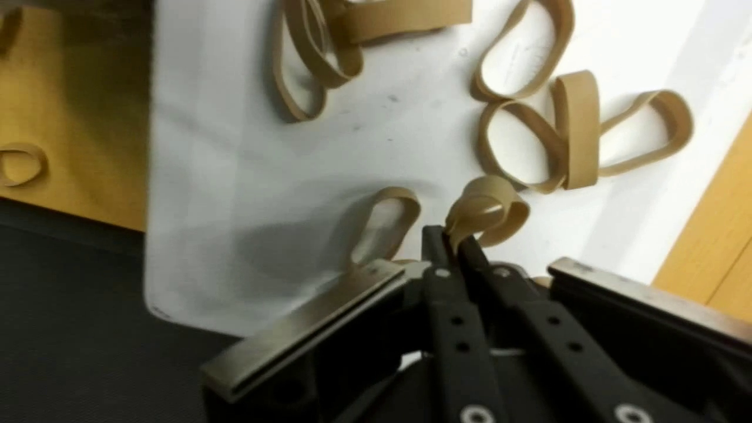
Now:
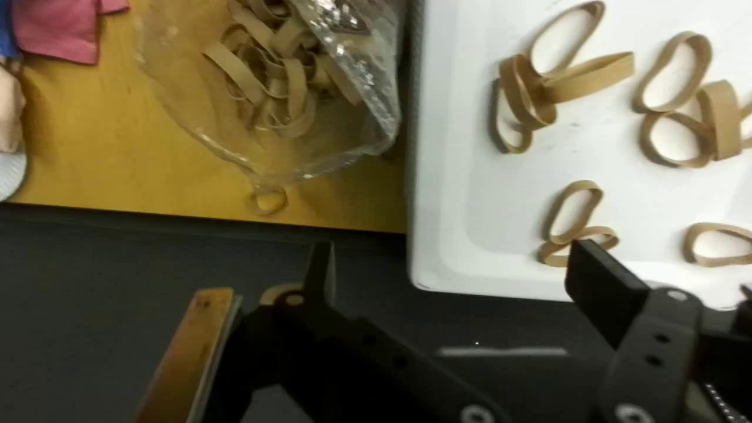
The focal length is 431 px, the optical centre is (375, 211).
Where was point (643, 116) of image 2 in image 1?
[482, 106]
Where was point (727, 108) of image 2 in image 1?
[586, 112]
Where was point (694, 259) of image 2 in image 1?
hidden
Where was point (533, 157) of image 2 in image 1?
[332, 138]
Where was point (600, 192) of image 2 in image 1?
[418, 207]
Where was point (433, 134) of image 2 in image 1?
[181, 68]
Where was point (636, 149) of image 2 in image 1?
[471, 153]
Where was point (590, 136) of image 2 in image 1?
[411, 120]
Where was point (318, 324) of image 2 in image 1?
on the gripper
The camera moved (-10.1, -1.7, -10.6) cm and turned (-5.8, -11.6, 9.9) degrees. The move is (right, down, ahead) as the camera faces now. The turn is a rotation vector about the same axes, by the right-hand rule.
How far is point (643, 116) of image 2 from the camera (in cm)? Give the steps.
Same point in image 1: (482, 106)
Lens distortion: small
With the camera's turn undone = (482, 106) rotated by (5.8, 11.6, -9.9) degrees = (560, 22)
Parallax in y = 22 - 116 = -94 px
Pixels from centre = 22 - 211 = -189 px
Depth = (focal length * move down - pixels from centre * move ahead) / parallax = (431 * (-1.7) - (-189) * (-10.6)) / (-94) = (-732.7 - 2003.4) / (-94) = -2736.1 / (-94) = 29.1 cm
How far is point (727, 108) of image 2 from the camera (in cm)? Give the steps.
Same point in image 1: (586, 112)
Lens distortion: small
With the camera's turn undone = (586, 112) rotated by (5.8, 11.6, -9.9) degrees = (689, -1)
Parallax in y = -1 - 108 = -109 px
Pixels from centre = -1 - 211 = -212 px
Depth = (focal length * move down - pixels from centre * move ahead) / parallax = (431 * (-1.7) - (-212) * (-10.6)) / (-109) = (-732.7 - 2247.2) / (-109) = -2979.9 / (-109) = 27.3 cm
